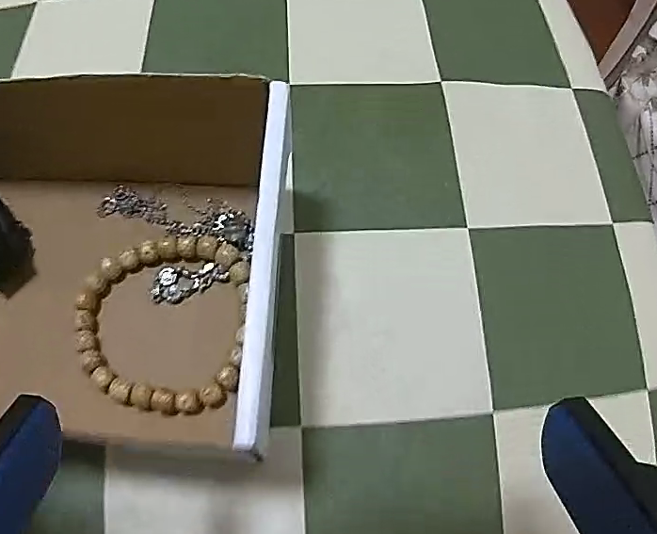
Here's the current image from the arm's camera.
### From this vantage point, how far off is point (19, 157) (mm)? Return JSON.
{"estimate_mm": 226}

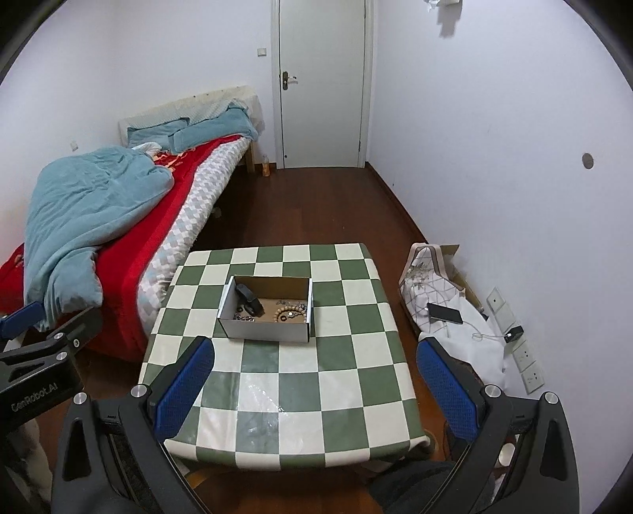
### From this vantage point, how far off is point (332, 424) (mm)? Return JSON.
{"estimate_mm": 361}

